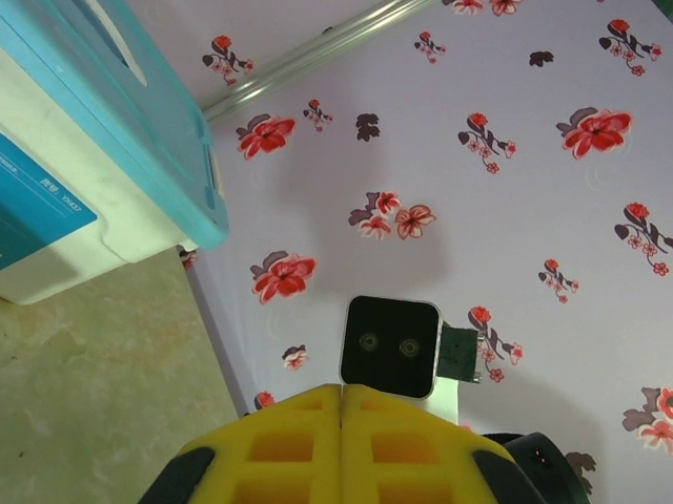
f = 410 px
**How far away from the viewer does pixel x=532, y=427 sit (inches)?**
~23.7 in

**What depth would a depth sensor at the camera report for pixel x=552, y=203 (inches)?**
~26.4 in

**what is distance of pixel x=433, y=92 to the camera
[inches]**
~29.4 in

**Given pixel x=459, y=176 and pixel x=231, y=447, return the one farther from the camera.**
pixel x=459, y=176

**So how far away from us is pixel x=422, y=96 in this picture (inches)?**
~29.5 in

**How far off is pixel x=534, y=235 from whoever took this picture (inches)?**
~26.2 in

